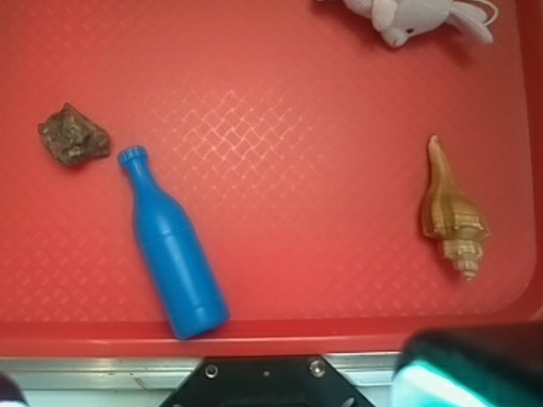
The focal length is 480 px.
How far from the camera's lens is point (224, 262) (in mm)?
294

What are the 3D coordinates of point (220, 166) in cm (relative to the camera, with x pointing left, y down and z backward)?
(3.1, -2.3, -30.1)

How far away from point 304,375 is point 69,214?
17.3 centimetres

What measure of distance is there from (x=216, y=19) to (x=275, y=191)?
0.387 ft

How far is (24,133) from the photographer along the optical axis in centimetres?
29.1

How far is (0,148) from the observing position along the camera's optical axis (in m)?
0.288

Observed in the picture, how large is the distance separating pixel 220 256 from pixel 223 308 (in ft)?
0.120

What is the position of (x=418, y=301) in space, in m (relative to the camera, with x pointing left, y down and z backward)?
(-0.092, 0.061, -0.305)

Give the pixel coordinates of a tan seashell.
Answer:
[450, 215]

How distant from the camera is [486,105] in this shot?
326mm

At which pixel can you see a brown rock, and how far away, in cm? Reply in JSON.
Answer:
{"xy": [73, 134], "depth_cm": 28.1}

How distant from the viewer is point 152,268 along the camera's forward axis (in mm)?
272

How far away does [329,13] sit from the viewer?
32.2cm

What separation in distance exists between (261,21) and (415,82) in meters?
0.107

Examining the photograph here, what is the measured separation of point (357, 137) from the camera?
1.028ft

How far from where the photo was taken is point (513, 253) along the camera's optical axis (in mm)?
316

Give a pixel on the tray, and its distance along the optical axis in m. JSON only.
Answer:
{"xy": [261, 22], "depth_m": 0.316}

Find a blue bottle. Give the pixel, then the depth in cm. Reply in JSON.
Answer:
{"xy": [171, 244], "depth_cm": 27.0}
